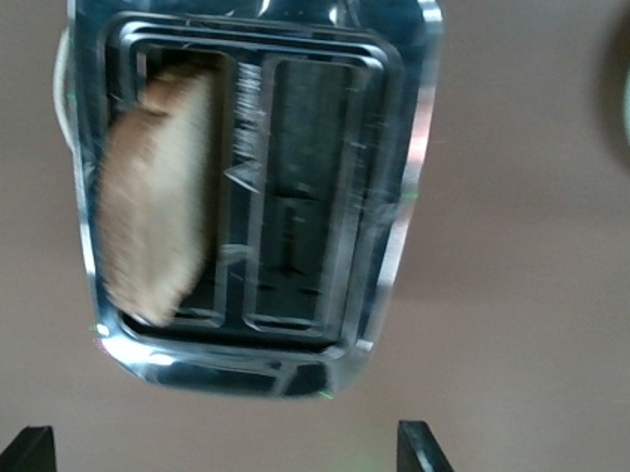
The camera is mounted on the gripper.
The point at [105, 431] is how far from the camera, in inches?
~23.6 inches.
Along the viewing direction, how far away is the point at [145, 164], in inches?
~8.2 inches.
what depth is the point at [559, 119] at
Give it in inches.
~17.0 inches.
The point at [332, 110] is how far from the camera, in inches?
~9.6 inches.
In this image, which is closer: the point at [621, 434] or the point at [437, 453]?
The point at [437, 453].
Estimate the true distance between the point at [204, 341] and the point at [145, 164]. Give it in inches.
~4.9 inches.
